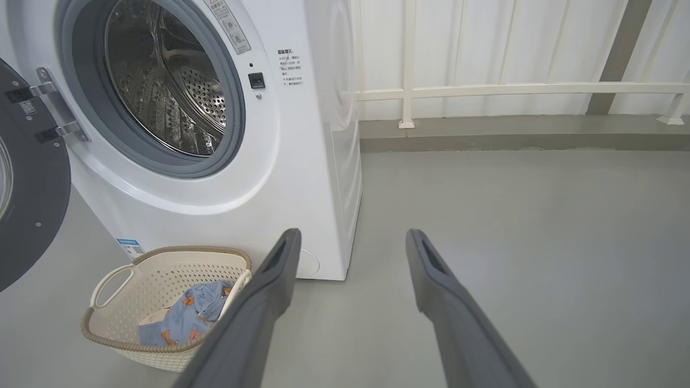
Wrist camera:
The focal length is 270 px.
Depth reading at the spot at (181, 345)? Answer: approx. 38.3 cm
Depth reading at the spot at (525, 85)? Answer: approx. 103.1 cm
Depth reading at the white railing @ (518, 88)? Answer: approx. 104.1 cm
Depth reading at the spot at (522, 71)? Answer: approx. 104.2 cm
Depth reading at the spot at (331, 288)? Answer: approx. 60.8 cm
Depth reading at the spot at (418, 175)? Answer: approx. 99.4 cm
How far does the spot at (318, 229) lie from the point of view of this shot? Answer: approx. 51.3 cm
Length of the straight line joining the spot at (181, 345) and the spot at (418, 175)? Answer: approx. 84.8 cm
